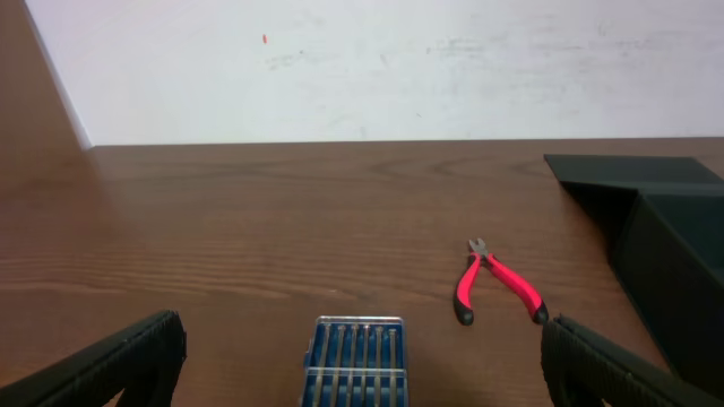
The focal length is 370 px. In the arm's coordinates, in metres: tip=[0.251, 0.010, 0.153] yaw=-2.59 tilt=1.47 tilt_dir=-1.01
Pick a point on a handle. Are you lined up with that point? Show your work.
Handle: pixel (460, 299)
Going straight down, the gripper lands: below the picture
Error right in the picture ≈ 0.072 m
Error up in the picture ≈ 0.153 m
Picture right, in the arm's axes = (cos(yaw), sin(yaw)) = (cos(-2.59), sin(-2.59)) = (-0.852, -0.524)
Picture up, in the arm's axes = (-sin(yaw), cos(yaw)) = (0.524, -0.852)
Move = error right * picture right + error up * picture up = 0.072 * (-0.852, -0.524) + 0.153 * (0.524, -0.852) = (0.019, -0.168) m
Goal = tip + move = (0.251, 0.010) + (0.019, -0.168) = (0.270, -0.158) m
Length of the move = sqrt(0.019^2 + (-0.168)^2) = 0.169 m
Lined up (within 0.02 m)? 0.169 >= 0.02, so no
